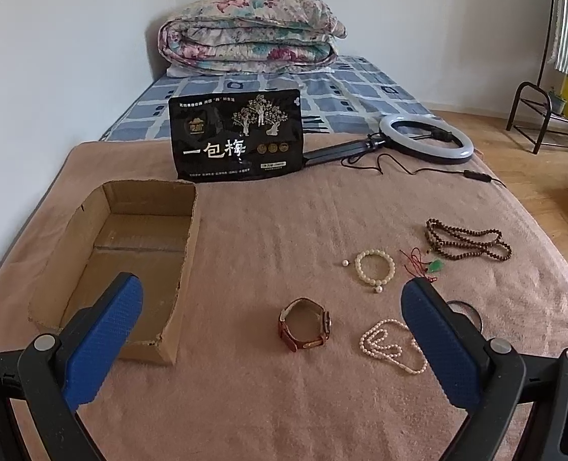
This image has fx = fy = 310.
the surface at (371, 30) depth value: 143 cm
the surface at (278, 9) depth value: 95 cm
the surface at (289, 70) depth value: 113 cm
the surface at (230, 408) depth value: 27 cm
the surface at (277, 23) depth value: 98 cm
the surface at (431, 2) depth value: 130 cm
